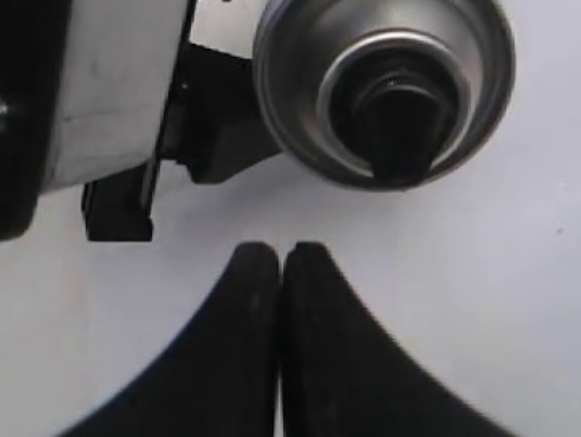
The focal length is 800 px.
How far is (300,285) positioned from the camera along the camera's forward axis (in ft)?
0.337

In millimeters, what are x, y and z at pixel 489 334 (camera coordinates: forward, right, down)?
(267, 64, 37)

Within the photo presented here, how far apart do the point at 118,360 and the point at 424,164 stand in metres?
0.181

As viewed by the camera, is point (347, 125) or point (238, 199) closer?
point (347, 125)

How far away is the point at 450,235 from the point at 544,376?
0.187 ft

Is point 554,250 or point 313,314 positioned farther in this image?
point 554,250

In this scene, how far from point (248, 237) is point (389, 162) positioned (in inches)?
5.97

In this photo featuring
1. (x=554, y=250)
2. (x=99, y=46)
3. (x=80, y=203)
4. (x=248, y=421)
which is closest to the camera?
(x=248, y=421)

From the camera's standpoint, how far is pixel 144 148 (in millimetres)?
179

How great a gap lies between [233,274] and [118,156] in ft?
0.253

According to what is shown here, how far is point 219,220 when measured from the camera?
32.7 cm

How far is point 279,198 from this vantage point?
32.2cm

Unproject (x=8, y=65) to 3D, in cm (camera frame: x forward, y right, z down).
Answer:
(15.3, -5.5, -3.0)

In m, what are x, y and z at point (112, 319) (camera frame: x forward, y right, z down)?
(0.322, -0.071, 0.040)

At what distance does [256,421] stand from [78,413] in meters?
0.254

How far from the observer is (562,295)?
0.868ft

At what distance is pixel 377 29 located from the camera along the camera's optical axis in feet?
0.587

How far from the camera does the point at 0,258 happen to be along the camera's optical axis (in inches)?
14.26

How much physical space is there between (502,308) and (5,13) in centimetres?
18.5

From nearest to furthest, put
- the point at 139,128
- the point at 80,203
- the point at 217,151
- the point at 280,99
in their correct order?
the point at 139,128, the point at 280,99, the point at 217,151, the point at 80,203

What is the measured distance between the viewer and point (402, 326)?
0.913ft

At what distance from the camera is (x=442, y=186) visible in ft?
0.979

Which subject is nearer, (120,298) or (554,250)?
(554,250)
